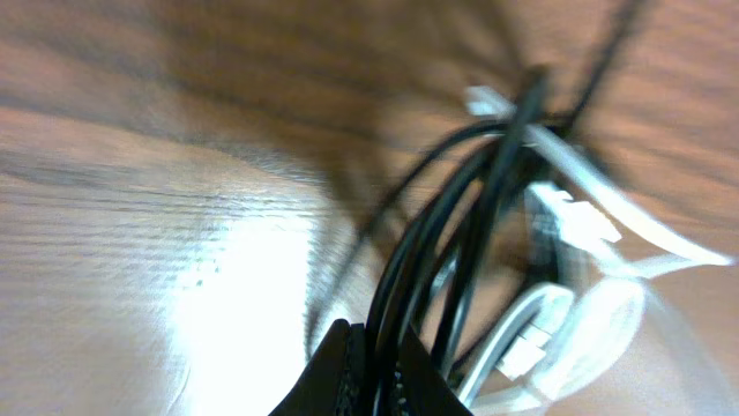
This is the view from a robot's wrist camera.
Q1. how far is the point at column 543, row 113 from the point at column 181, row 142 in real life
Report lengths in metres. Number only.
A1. 0.140

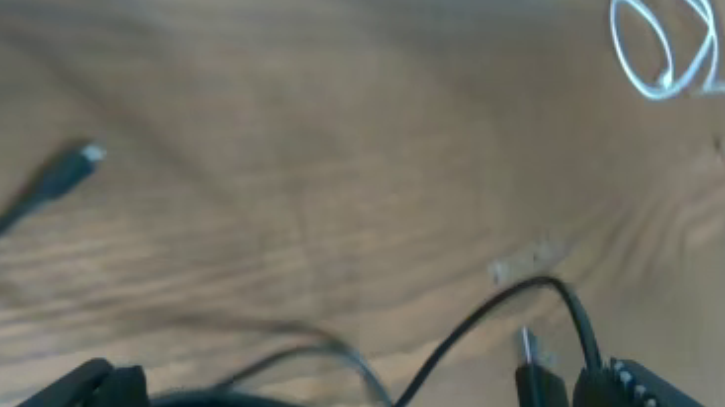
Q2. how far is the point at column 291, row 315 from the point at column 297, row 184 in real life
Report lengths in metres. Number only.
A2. 0.064

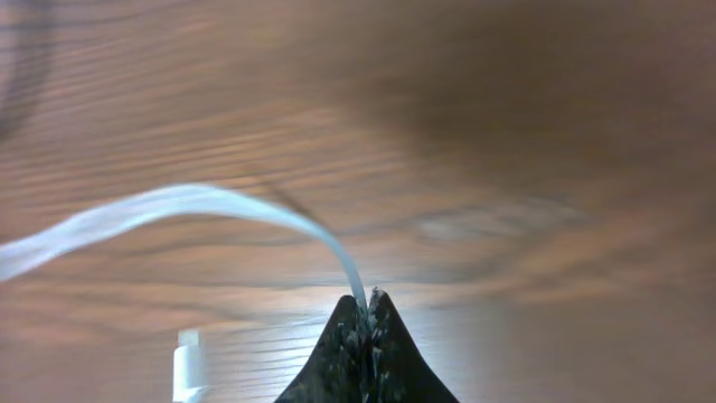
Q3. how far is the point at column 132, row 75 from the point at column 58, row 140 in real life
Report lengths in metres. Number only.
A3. 0.069

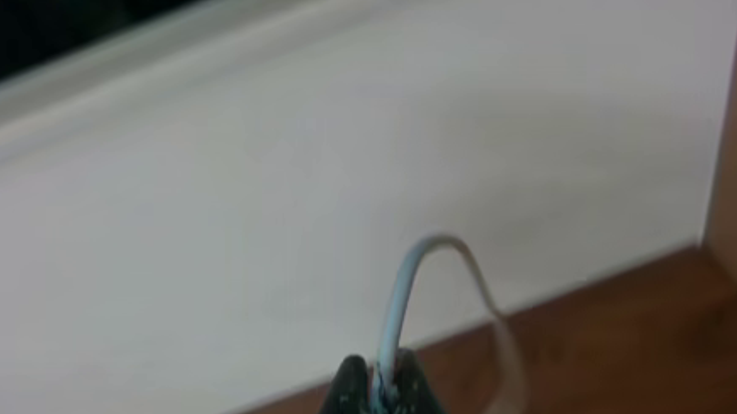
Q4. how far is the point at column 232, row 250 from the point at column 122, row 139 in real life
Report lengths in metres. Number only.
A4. 0.125

